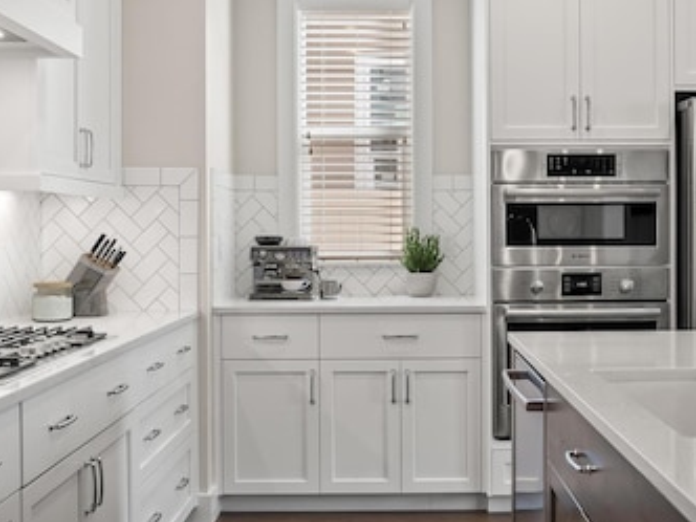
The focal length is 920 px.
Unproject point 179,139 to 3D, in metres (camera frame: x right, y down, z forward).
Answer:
(-0.71, -0.52, 3.94)

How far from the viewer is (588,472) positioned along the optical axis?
1789mm

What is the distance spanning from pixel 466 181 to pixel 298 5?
1.22 m

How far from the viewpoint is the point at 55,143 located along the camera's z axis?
3.15 m

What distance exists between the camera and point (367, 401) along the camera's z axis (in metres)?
4.02

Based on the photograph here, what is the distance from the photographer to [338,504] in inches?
163

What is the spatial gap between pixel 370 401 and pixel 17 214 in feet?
5.31

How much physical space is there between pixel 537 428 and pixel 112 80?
231cm

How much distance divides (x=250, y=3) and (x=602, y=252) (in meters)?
2.13

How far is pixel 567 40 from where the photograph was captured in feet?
12.7

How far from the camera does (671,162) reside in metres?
3.87

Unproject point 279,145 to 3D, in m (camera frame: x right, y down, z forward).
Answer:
(-0.34, -0.58, 4.62)

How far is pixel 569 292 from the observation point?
3.92 meters

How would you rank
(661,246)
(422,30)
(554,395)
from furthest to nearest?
(422,30) → (661,246) → (554,395)

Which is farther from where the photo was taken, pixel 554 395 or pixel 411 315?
pixel 411 315

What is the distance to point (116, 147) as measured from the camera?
3.83 m

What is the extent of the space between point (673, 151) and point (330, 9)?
6.04ft

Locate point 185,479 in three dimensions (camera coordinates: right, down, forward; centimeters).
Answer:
(-64, 86, 378)

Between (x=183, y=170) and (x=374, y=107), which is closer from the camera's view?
(x=183, y=170)

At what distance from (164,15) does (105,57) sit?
0.36 meters

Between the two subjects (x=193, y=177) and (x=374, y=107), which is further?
(x=374, y=107)

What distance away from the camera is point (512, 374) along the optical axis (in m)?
2.66

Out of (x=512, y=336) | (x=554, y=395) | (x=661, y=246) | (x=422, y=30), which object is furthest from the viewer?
(x=422, y=30)
